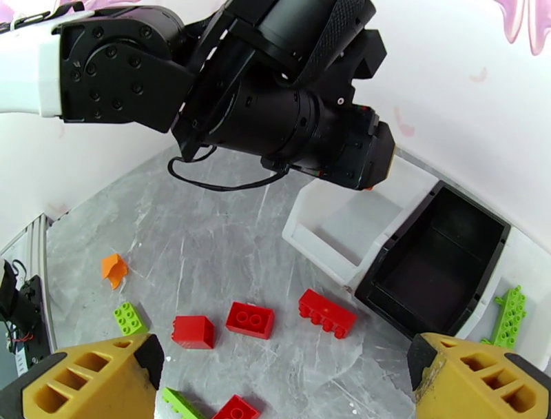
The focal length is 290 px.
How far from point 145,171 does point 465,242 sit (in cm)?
60.5

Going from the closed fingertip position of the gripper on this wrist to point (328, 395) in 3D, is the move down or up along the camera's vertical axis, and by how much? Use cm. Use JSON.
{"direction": "down", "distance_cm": 14.5}

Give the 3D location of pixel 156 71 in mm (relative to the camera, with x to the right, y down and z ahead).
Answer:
(-56, -62, 107)

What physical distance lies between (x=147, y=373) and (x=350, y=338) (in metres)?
0.27

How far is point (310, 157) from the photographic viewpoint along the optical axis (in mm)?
201

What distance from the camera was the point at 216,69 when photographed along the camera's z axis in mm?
132

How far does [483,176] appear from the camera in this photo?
1.331 ft

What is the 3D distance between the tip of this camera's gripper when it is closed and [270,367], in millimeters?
230

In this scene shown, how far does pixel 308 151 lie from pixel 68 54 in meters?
0.16

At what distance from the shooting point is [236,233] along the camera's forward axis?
0.42m

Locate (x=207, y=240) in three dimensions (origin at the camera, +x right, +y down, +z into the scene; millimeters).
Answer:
(-111, 43, 419)

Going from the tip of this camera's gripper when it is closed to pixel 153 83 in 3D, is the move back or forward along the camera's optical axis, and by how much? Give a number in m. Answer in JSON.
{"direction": "forward", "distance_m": 0.021}

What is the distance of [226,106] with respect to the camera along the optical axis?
140mm

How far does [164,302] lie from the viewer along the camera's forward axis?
353 mm

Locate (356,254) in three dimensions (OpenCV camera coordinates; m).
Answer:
(0.097, 0.057, 0.370)

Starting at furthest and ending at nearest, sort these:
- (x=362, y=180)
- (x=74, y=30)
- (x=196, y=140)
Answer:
(x=362, y=180), (x=196, y=140), (x=74, y=30)

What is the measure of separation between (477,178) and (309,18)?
453 mm

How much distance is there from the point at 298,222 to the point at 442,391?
30.2cm

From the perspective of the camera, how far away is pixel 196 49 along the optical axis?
0.389 ft

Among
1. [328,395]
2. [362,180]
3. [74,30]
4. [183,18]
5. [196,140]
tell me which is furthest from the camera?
[183,18]

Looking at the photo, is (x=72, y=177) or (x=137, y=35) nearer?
(x=137, y=35)

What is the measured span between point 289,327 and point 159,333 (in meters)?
0.17

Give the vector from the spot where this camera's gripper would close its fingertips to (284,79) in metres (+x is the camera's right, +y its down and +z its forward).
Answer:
(-0.001, -0.119, 0.054)

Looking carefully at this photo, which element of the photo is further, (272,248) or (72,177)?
(72,177)

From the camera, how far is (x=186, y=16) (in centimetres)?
52.4

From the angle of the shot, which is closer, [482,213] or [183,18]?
[482,213]

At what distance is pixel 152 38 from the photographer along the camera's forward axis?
98 millimetres
